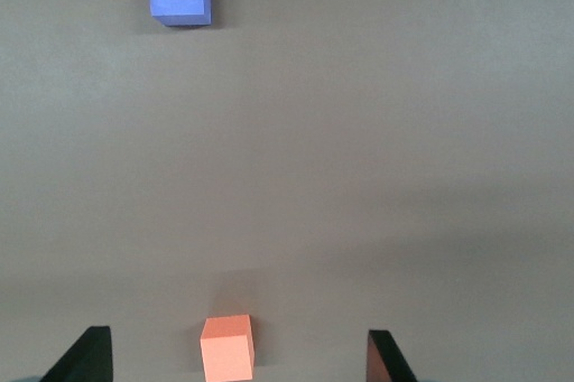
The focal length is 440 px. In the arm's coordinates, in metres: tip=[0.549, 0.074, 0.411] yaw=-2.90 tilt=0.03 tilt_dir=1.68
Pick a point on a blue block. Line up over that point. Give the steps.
Blue block: at (181, 1)
Spot straight below the gripper: (261, 181)
Error right in the image ≈ -0.085 m
Error up in the image ≈ 0.211 m
Image right, in the arm's axes = (cos(yaw), sin(yaw)) = (cos(-2.90), sin(-2.90)) = (-0.971, -0.239)
Image up, in the arm's axes = (-sin(yaw), cos(yaw)) = (0.239, -0.971)
Move = error right × image right + error up × image up = -0.085 × (-0.971, -0.239) + 0.211 × (0.239, -0.971) = (0.133, -0.185) m
Goal = tip + move = (0.549, 0.074) + (0.133, -0.185) = (0.682, -0.111) m
Length of the move = √(0.133² + (-0.185)²) = 0.228 m
Lined up already (within 0.02 m)? 0.228 ≥ 0.02, so no
